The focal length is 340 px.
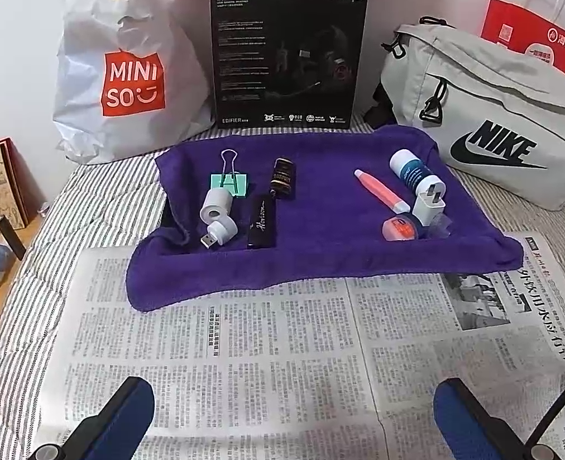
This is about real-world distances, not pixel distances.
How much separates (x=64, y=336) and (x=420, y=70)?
1.715 ft

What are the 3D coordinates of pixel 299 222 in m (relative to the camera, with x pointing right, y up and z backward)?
(0.018, 0.008, -0.357)

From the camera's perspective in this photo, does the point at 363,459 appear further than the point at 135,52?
No

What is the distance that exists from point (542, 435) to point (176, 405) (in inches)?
11.82

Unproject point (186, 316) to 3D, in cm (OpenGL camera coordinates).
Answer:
(-8.2, -7.2, -27.9)

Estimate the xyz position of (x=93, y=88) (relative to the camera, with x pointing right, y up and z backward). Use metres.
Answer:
(-0.251, 0.199, -0.384)

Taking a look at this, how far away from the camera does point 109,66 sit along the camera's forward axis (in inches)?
14.50

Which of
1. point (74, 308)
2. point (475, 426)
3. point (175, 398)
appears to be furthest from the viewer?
point (74, 308)

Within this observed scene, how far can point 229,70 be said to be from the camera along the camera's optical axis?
0.46m

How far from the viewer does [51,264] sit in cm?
32.5

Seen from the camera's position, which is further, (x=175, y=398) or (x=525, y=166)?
(x=525, y=166)

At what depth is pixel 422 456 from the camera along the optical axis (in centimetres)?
18.5

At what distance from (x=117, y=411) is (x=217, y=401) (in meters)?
0.16

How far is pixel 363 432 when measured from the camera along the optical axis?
20.0 centimetres

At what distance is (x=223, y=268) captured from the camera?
0.930 ft

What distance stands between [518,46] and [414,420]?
1.854ft

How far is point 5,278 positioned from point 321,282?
25.17 inches

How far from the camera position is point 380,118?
1.783ft

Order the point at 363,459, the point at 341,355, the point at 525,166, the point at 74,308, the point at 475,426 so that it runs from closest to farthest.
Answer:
the point at 475,426 < the point at 363,459 < the point at 341,355 < the point at 74,308 < the point at 525,166

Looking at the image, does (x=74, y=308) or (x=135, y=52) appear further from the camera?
(x=135, y=52)

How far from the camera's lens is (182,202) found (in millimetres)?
351

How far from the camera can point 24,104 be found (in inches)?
20.75

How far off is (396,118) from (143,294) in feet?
1.47
